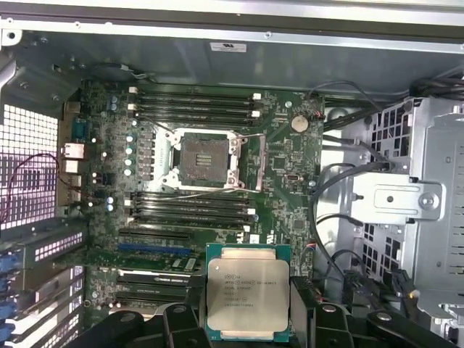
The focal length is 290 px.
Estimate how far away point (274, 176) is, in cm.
35.6
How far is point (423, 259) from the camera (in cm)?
27.5
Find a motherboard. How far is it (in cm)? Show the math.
Location: (184, 168)
Edges: (69, 202), (306, 212)
Apparent span = √((306 − 69)² + (212 − 202)²) = 237 px
Actual span ≈ 29.5 cm
Distance = focal length × actual span ÷ apparent span = 290 × 29.5 ÷ 237 = 36.1 cm
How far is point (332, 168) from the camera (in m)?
0.367
